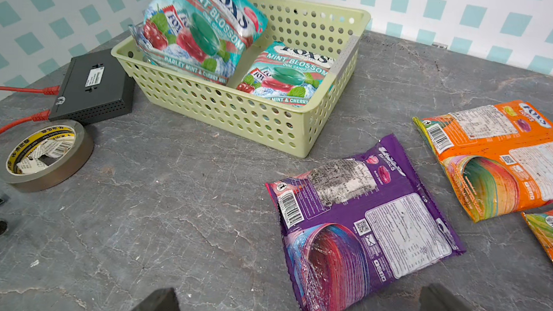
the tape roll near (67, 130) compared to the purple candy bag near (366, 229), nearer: purple candy bag
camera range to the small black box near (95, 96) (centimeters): 38.8
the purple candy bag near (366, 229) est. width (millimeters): 158
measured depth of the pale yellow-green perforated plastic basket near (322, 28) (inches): 16.4
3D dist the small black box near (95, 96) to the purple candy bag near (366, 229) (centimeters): 42.1
